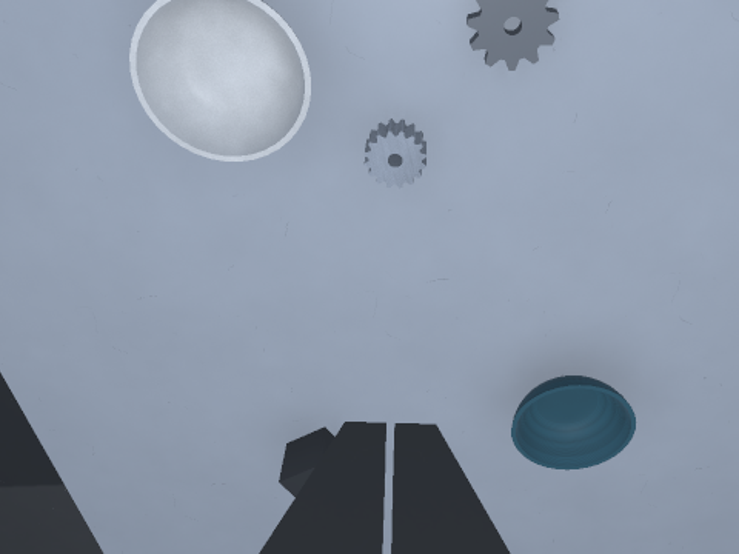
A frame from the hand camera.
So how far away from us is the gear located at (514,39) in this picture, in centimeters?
The depth is 33.4 cm.
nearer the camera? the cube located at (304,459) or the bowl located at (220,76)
The nearer one is the bowl.
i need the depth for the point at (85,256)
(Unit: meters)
0.436 m.
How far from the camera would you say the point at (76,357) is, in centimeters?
About 48.6 cm from the camera.
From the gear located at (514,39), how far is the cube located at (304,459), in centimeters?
Around 31.2 cm, point to point.
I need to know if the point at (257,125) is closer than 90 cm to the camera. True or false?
True.
